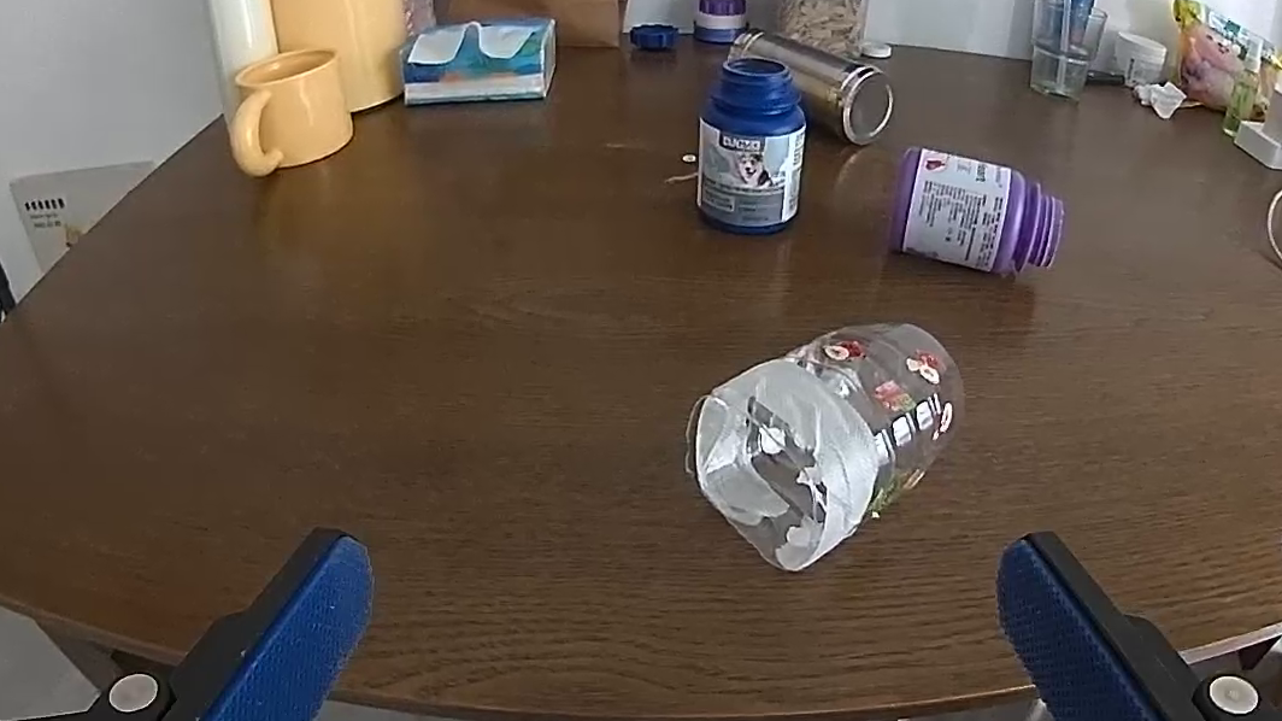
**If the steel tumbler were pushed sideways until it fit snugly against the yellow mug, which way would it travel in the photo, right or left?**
left

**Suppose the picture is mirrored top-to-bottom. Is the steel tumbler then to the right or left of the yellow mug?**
right

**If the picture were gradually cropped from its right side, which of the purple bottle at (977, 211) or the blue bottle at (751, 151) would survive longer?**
the blue bottle

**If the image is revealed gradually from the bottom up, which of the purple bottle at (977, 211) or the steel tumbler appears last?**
the steel tumbler

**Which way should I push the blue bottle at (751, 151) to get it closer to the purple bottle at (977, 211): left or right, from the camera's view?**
right

